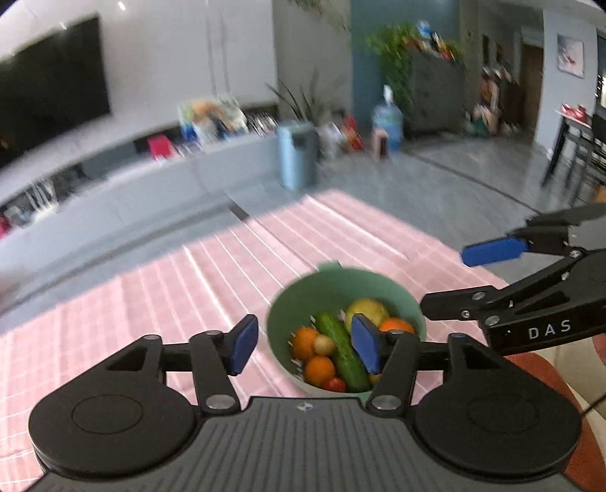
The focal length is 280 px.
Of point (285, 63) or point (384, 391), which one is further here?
point (285, 63)

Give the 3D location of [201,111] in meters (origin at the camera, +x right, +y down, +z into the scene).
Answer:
(-0.677, -0.918, 1.593)

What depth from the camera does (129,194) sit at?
55.15 inches

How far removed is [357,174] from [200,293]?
1653mm

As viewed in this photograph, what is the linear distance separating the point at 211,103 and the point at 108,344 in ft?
5.58

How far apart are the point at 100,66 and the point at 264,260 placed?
5.227 ft

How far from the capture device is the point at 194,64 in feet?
4.70

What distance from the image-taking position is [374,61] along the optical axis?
2.15 m

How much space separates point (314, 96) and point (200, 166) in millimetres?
1022

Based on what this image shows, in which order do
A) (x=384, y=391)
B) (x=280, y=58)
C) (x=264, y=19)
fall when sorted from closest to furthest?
(x=384, y=391) → (x=264, y=19) → (x=280, y=58)

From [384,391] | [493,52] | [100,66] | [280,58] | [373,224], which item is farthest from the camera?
[493,52]

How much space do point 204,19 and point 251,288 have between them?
1.85 meters

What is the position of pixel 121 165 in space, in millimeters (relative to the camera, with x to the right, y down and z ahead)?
(-1222, -579, 1527)

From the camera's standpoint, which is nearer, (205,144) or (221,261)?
(221,261)

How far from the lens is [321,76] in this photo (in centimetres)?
200.1

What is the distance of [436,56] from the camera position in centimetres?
212.3

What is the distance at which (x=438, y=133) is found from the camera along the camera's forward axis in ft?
9.61

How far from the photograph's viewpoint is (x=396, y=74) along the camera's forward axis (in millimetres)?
2159

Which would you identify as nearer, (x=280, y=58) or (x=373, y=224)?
(x=373, y=224)

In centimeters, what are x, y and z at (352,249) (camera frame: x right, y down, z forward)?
(9.6, -0.5, 57.0)

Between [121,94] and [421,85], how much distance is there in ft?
8.34

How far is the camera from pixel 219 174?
1699 mm

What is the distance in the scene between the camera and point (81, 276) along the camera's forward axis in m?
1.17
